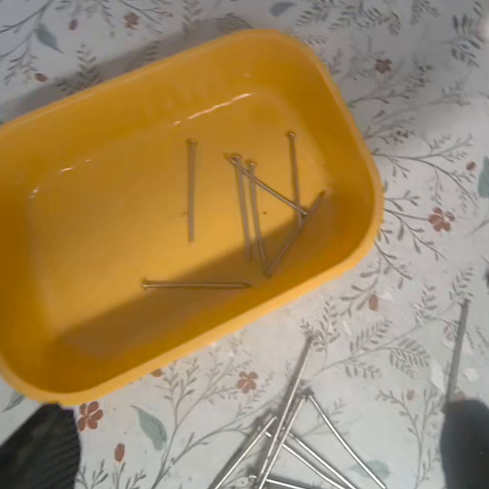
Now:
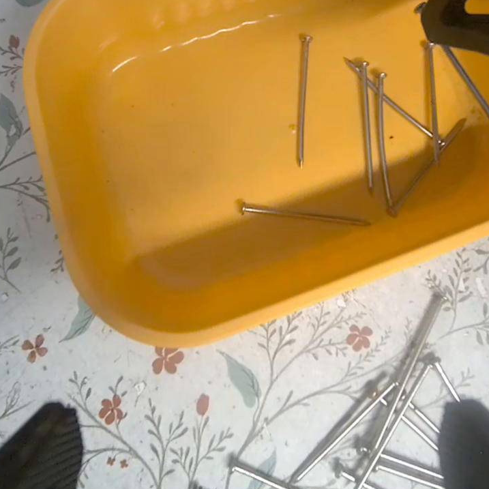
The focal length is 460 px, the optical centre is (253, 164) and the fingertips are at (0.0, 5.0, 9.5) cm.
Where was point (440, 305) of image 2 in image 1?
[312, 347]
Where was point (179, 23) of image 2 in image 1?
[88, 145]
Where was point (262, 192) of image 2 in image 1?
[162, 270]
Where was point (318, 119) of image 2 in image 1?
[204, 205]
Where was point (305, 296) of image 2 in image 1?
[189, 344]
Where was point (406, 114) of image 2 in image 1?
[276, 193]
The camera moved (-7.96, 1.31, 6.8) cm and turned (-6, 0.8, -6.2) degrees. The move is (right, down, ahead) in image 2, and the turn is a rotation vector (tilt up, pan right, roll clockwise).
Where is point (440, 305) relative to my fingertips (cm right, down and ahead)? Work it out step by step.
Same point in image 1: (312, 347)
Lens distortion: small
Corrected for the turn = (312, 347) rotated by (6, -0.8, 6.2) degrees = (287, 298)
Parallax in x = 287 - 440 = -153 px
Pixels from centre = 287 - 253 = 34 px
Depth = (focal length × move right - pixels from centre × move ahead) / parallax = (460 × (-7.96) - 34 × 6.8) / (-153) = (-3661.6 - 231.2) / (-153) = -3892.8 / (-153) = 25.4 cm
Right of the camera ≈ 10.3 cm
Down from the camera ≈ 7.3 cm
From the fingertips = (right, down, depth) - fingertips = (10.3, 7.3, 25.4) - (0.0, 5.0, 9.5) = (10.3, 2.3, 15.9) cm
Between the fingers? no
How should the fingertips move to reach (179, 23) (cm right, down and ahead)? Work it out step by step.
Same point in image 1: (88, 145)
Lens distortion: small
Corrected for the turn = (88, 145) rotated by (6, -0.8, 6.2) degrees = (84, 78)
Parallax in x = 84 - 179 = -95 px
Pixels from centre = 84 - 253 = -169 px
Depth = (focal length × move right - pixels from centre × move ahead) / parallax = (460 × (-7.96) - (-169) × 6.8) / (-95) = (-3661.6 - (-1149.2)) / (-95) = -2512.4 / (-95) = 26.4 cm
Right of the camera ≈ -4.3 cm
Down from the camera ≈ -7.6 cm
From the fingertips = (right, down, depth) - fingertips = (-4.3, -7.6, 26.4) - (0.0, 5.0, 9.5) = (-4.3, -12.6, 16.9) cm
Between the fingers? no
